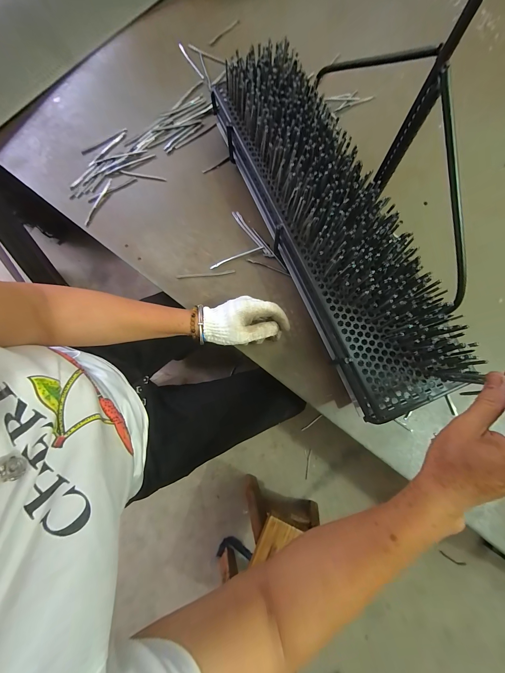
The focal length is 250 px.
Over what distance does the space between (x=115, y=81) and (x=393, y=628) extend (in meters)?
1.748

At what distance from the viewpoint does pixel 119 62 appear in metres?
0.536

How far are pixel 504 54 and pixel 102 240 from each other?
0.982 meters

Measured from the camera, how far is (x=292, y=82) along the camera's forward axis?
373 millimetres

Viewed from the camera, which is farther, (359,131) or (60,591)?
(359,131)

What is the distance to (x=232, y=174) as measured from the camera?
496 mm

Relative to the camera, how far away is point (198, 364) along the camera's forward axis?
94.4cm

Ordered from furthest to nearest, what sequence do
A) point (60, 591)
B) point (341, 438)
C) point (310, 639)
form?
point (341, 438) → point (310, 639) → point (60, 591)

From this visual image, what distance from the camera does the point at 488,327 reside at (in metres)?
0.434

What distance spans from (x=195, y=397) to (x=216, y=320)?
0.634 feet

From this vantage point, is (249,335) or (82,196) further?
(82,196)

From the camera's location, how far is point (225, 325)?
363 mm

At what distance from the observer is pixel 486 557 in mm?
826

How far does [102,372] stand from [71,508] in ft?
0.877

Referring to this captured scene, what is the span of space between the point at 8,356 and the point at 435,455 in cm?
41.3

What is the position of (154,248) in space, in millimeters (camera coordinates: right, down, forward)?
(-184, -165, 462)

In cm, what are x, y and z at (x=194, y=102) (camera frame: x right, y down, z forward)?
(-12.6, -50.4, 52.9)

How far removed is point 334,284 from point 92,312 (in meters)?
0.330

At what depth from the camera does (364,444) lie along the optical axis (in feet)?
1.321

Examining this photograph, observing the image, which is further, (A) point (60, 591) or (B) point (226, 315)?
(B) point (226, 315)

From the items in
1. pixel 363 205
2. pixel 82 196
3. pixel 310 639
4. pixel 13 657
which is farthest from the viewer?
pixel 82 196

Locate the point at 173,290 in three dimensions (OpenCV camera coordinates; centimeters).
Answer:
(-14.2, -8.3, 44.2)

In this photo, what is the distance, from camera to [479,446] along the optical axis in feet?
0.664
